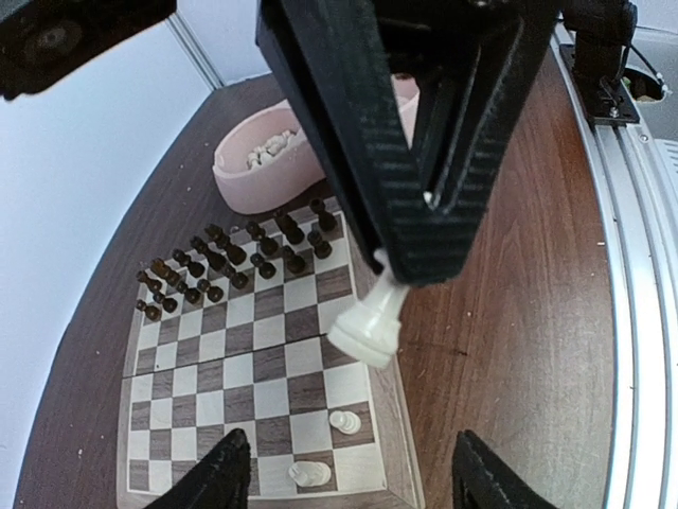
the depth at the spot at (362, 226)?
8.4 cm
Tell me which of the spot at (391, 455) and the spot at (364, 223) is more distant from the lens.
the spot at (391, 455)
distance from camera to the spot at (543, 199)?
29.7 cm
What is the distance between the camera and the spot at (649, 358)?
19.4 cm
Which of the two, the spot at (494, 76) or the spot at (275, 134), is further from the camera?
the spot at (275, 134)
